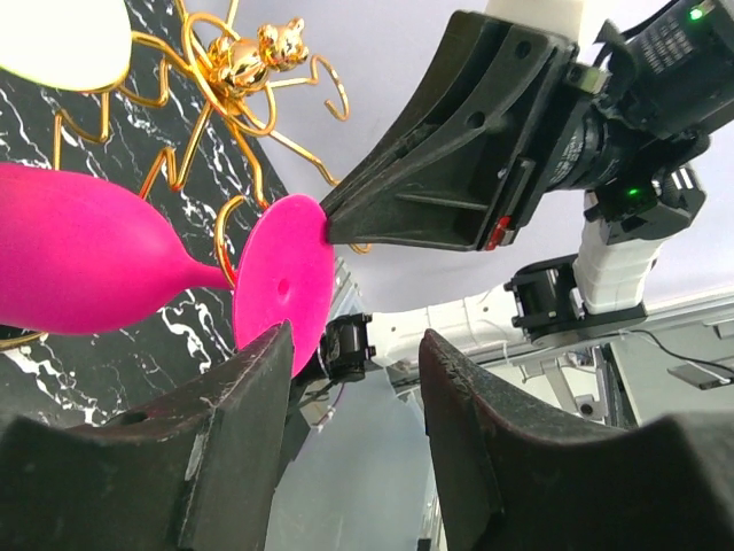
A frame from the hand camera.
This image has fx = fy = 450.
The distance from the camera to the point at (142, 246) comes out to 178 millimetres.
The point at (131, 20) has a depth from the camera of 599 millimetres.
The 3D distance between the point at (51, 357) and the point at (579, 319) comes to 526 millimetres.
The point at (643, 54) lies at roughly 221 millimetres from the camera.
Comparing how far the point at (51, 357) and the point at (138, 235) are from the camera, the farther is the point at (51, 357).
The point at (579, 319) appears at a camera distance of 497 millimetres.
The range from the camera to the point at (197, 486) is 65 millimetres.
